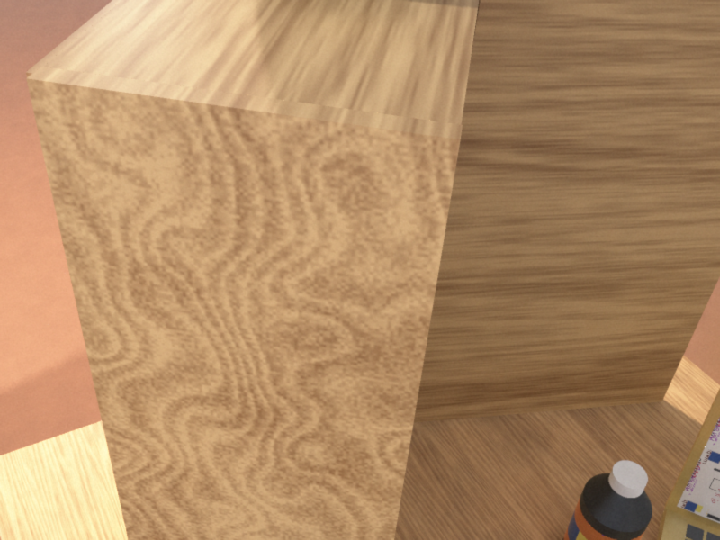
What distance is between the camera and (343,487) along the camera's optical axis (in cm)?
44.3

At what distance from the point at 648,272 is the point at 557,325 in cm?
10.5

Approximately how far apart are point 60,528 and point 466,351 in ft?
1.431

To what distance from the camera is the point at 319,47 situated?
35.5 centimetres

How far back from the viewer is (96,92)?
31.0 centimetres

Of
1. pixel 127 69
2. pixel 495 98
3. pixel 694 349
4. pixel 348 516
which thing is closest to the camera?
pixel 127 69

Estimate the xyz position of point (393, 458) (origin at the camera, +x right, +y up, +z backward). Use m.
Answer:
(0.018, -0.102, -0.420)

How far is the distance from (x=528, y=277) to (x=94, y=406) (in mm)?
1346

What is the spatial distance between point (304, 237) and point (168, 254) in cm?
6.7

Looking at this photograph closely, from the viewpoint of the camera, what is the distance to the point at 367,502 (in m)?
0.448

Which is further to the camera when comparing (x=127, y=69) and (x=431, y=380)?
(x=431, y=380)

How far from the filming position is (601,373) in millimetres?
871

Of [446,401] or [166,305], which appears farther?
[446,401]

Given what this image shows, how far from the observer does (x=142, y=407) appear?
429mm

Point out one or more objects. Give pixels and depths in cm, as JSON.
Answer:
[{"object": "bottle", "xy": [613, 506], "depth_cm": 67.9}]

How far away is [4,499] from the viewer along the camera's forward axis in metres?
0.767

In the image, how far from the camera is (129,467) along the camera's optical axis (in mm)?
467

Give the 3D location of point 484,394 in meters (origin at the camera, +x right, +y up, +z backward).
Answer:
(0.138, -0.138, -0.861)
